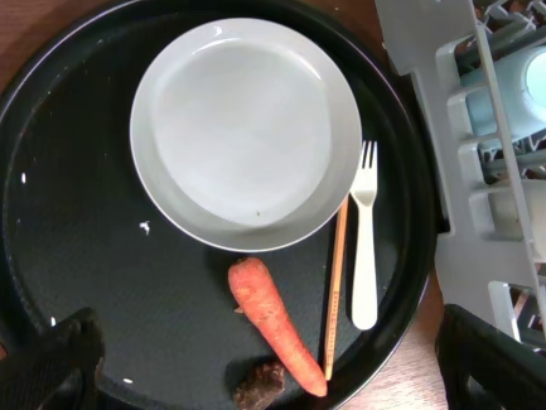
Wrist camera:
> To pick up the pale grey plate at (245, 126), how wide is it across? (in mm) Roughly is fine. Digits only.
188
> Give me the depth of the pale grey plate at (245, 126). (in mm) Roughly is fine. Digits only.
345
